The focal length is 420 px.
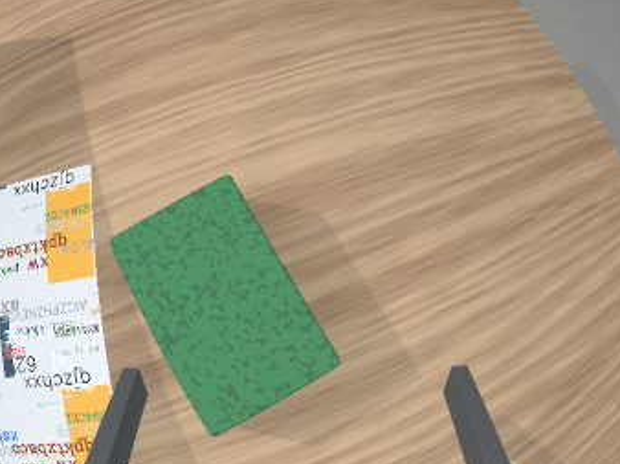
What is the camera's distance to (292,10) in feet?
0.922

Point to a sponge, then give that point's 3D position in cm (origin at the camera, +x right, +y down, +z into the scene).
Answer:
(222, 305), at (-4.0, 3.4, 19.0)

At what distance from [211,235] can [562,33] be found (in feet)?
5.028

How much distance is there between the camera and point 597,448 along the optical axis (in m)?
0.216

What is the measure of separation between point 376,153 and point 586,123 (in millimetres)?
185

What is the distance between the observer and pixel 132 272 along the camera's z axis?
0.624 ft

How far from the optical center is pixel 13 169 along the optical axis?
23.1 centimetres

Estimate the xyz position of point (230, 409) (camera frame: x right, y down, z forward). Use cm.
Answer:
(-3.6, 8.0, 17.8)

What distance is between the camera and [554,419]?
22.0 cm

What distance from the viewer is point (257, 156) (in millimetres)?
247

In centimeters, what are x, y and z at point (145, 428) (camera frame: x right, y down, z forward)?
(-8.9, 10.6, 20.1)

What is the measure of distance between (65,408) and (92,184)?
134 millimetres

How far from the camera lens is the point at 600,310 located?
0.793 feet

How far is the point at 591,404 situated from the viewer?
224 millimetres
